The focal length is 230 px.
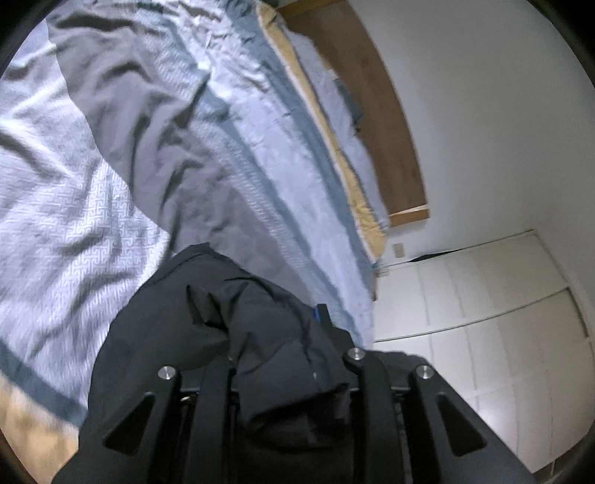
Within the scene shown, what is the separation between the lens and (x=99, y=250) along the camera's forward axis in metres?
0.135

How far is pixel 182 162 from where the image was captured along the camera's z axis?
236mm

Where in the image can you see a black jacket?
(193, 320)

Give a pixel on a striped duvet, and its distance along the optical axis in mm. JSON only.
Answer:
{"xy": [123, 179], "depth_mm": 162}

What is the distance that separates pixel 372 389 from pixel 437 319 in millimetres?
1814

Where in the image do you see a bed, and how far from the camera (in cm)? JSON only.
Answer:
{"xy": [372, 123], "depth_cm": 126.7}

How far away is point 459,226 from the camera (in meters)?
1.622

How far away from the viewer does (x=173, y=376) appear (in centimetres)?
6.6

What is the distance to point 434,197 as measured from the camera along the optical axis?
5.001 feet

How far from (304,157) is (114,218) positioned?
0.583 meters

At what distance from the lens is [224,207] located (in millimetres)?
296

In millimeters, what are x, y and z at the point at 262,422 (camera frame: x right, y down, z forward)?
(-11, 57, 60)

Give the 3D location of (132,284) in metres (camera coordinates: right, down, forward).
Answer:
(-0.139, 0.028, 0.159)

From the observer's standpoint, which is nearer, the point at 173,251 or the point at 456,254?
the point at 173,251

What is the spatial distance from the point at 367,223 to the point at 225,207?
3.815ft

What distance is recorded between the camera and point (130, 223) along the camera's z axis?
0.167m

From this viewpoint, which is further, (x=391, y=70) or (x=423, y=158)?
(x=423, y=158)

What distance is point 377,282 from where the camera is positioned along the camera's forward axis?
203.5cm

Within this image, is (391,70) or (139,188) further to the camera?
(391,70)

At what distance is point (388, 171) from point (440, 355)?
136.0cm
